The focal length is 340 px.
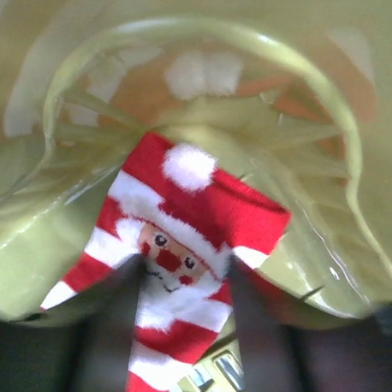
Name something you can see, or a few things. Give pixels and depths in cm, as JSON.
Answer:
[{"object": "striped sock", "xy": [193, 207], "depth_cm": 13.1}]

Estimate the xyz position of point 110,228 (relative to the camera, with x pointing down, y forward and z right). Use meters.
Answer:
(0.013, 0.139, -0.037)

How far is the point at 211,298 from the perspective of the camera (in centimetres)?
13.7

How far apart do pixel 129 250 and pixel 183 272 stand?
0.080 ft

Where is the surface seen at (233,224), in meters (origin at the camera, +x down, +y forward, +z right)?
(0.010, 0.129, 0.015)

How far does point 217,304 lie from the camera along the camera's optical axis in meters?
0.136

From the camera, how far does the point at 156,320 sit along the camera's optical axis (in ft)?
0.462

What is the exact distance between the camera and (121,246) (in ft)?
0.453

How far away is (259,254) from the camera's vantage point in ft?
0.426

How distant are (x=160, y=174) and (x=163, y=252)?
0.107ft

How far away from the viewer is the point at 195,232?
13.1cm

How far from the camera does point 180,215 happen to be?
0.131 meters

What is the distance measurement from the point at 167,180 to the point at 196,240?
2.7 cm

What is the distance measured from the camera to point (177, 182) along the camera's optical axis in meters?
0.130
